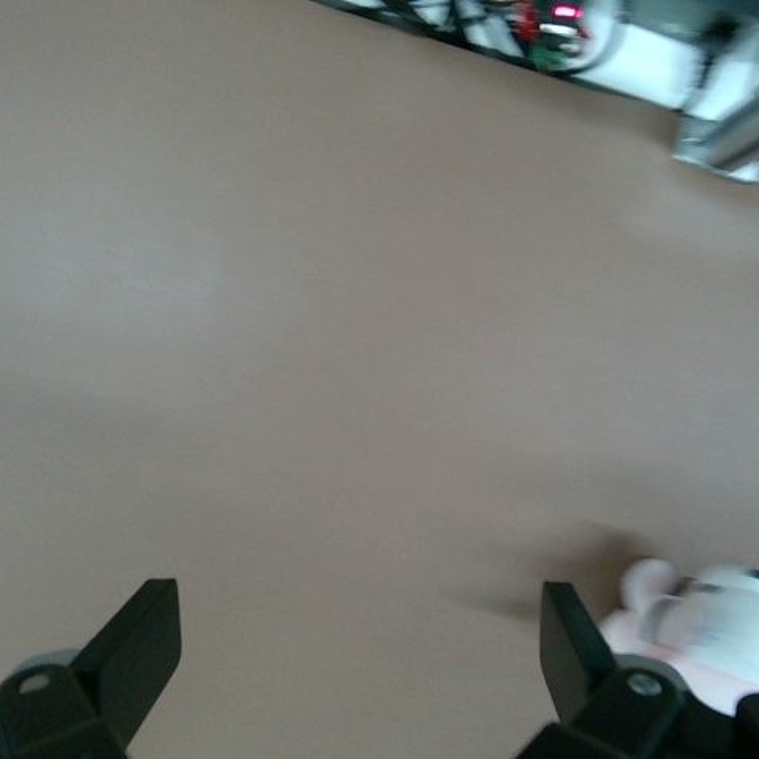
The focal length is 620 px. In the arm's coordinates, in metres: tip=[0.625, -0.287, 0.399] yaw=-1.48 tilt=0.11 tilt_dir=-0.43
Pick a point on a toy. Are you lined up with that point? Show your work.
Toy: at (732, 633)
Where the gripper would land: (365, 457)
Offset right in the picture ≈ 0.256 m
Offset up in the picture ≈ -0.116 m
Picture right, in the arm's axes = (cos(yaw), sin(yaw)) = (cos(-1.48), sin(-1.48)) = (0.091, -0.996)
Picture up, in the arm's axes = (-sin(yaw), cos(yaw)) = (0.996, 0.091)
Move = offset right * picture right + offset up * picture up = 0.256 * (0.091, -0.996) + (-0.116) * (0.996, 0.091) = (-0.092, -0.266) m
Target = tip + move = (0.625, -0.287) + (-0.092, -0.266) = (0.533, -0.553) m
Distance to move = sqrt((-0.092)^2 + (-0.266)^2) = 0.281 m
Lined up (within 0.02 m)? 0.281 >= 0.02, so no
